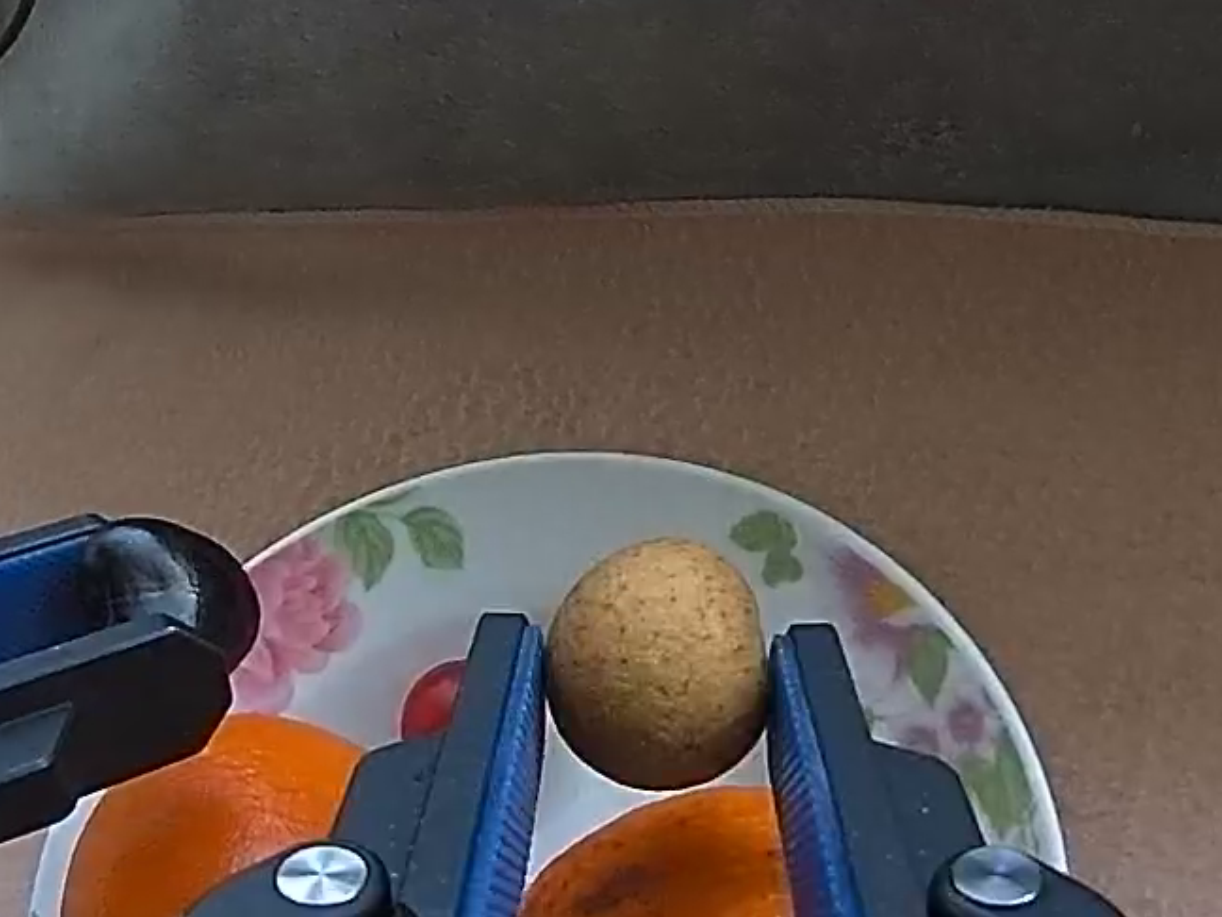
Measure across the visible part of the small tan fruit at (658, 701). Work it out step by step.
Actual size ≈ 2.7 cm
Edge pixels: (648, 541), (664, 791)
Size in the image = √((664 − 648)² + (791 − 541)²) = 251 px
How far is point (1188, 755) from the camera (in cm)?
17.9
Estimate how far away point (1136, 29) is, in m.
0.20
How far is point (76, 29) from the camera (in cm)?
28.3
